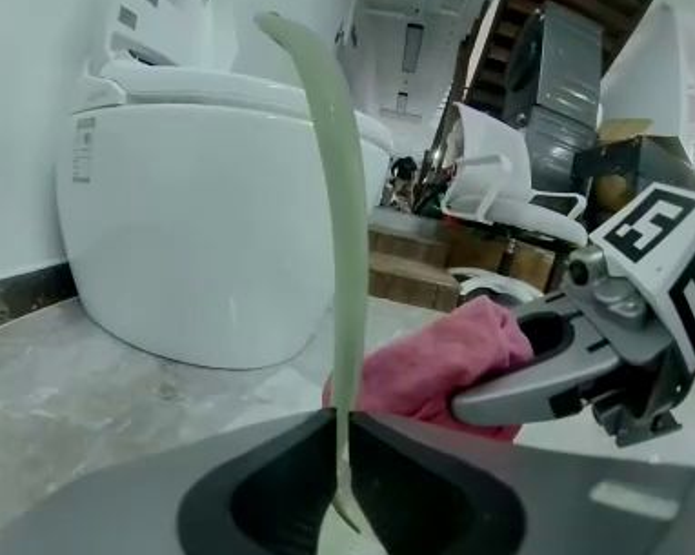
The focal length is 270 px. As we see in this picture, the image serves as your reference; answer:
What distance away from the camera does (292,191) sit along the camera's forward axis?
1.180ft

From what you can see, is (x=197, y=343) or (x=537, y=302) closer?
(x=537, y=302)

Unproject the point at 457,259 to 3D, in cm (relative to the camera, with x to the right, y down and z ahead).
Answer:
(57.9, -9.5, 139.6)

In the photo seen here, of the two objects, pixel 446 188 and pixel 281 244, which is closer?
pixel 281 244

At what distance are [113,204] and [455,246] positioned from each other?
1.42 meters

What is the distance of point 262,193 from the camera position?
347 millimetres

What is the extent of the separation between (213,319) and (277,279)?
12.3 cm

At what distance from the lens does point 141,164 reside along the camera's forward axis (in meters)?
0.31

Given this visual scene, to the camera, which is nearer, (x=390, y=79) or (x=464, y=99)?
(x=464, y=99)

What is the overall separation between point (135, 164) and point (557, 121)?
6.923 feet

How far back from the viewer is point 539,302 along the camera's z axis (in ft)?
0.64

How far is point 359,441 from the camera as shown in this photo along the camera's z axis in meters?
0.10

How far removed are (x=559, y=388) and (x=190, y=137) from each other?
0.44m

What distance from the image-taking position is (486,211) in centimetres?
97.1

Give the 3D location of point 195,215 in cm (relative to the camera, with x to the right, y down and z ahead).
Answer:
(-20.6, -8.5, 34.0)

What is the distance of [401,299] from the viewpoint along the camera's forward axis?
1.00m

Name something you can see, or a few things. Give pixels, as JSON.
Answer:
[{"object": "thin curved handle", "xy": [341, 233]}]

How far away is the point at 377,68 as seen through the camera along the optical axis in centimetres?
386.4
